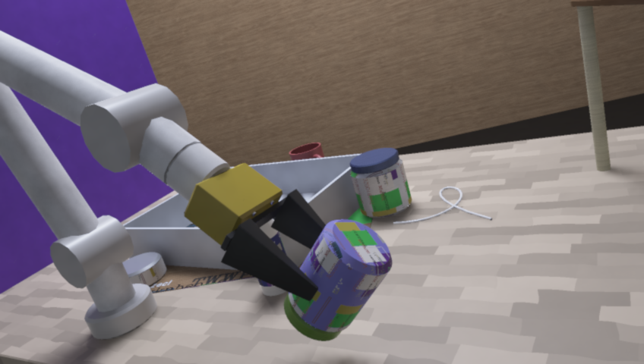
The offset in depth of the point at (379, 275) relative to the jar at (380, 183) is -35.8 cm.
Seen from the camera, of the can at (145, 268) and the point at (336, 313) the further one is the can at (145, 268).
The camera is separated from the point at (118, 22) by 130.2 cm.
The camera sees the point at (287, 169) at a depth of 105.1 cm.
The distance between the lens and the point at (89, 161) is 120.1 cm.
